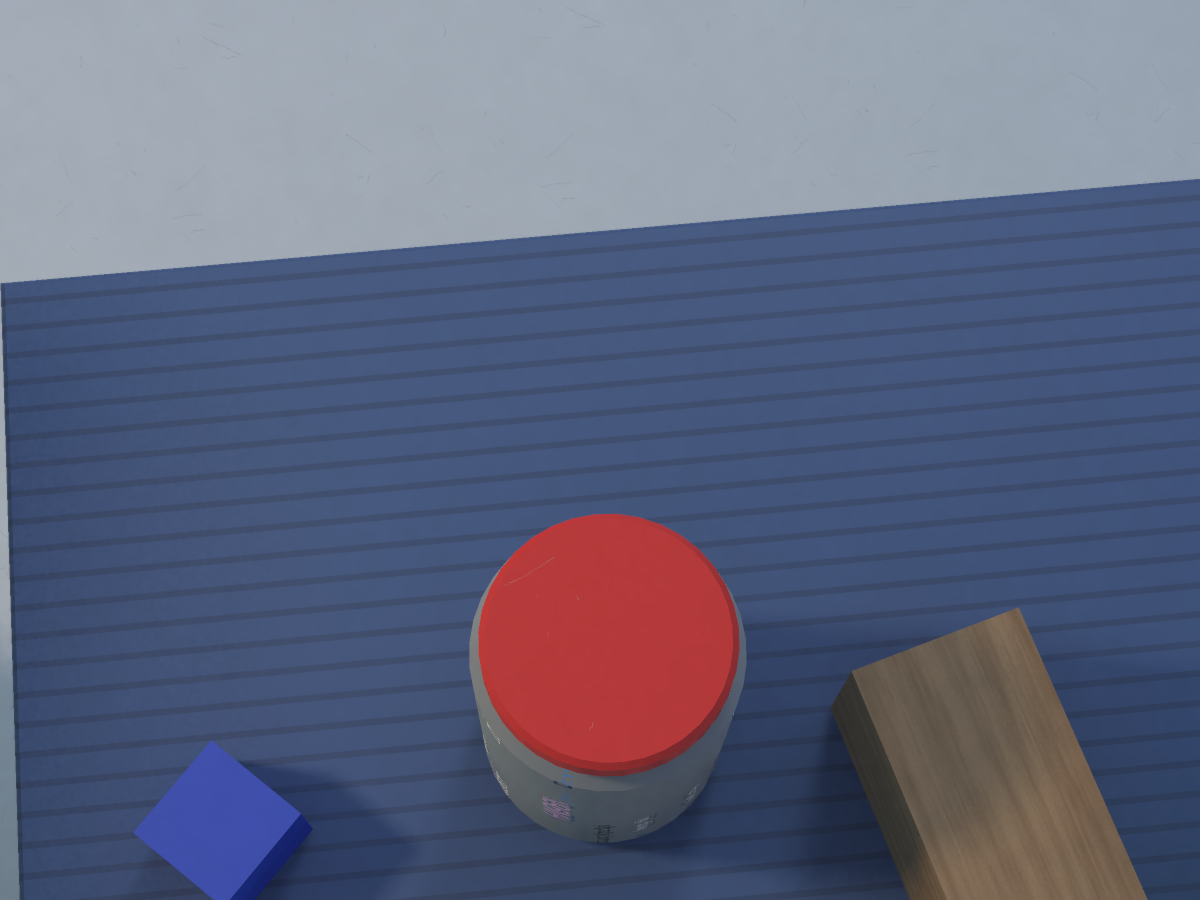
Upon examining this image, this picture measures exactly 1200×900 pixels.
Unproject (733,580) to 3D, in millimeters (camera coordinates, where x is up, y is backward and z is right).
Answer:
(-46, -863, 47)

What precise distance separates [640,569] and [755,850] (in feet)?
0.54

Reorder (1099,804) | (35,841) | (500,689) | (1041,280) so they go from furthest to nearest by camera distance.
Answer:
(1041,280), (35,841), (1099,804), (500,689)

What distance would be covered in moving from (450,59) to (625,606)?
958 mm

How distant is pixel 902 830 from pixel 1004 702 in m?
0.06

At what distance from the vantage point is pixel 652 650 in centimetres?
70.7

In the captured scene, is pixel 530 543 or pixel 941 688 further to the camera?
pixel 941 688

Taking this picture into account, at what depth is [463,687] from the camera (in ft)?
2.79

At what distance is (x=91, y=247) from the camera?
1.57m

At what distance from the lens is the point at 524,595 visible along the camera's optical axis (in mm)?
711

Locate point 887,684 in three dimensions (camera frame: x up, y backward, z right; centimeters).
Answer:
(-7.5, -78.5, 9.3)

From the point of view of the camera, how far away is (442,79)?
1608 millimetres

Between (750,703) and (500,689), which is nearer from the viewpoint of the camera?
(500,689)

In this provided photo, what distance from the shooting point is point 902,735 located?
2.561ft

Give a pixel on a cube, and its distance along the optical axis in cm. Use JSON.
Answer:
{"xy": [224, 827], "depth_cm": 79.7}

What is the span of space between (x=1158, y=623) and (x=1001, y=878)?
0.451 feet

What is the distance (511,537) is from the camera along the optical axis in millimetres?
866

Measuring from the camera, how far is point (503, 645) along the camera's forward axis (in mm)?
707
